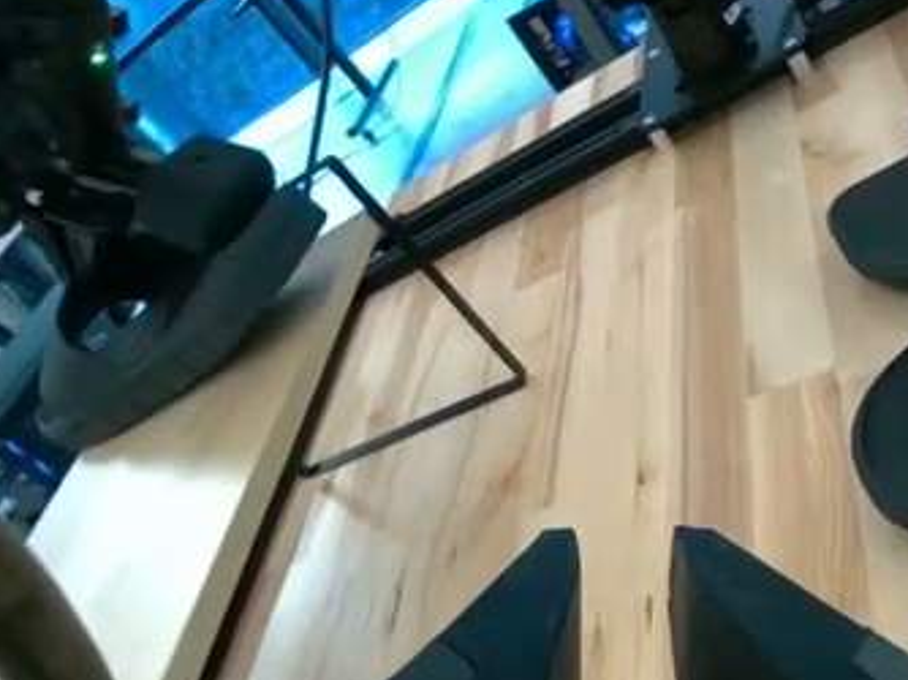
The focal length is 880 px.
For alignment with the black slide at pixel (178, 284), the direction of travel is left.
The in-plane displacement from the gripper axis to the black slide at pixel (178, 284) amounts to 19 cm left and 3 cm down.
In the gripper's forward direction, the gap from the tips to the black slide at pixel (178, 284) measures 33 cm.
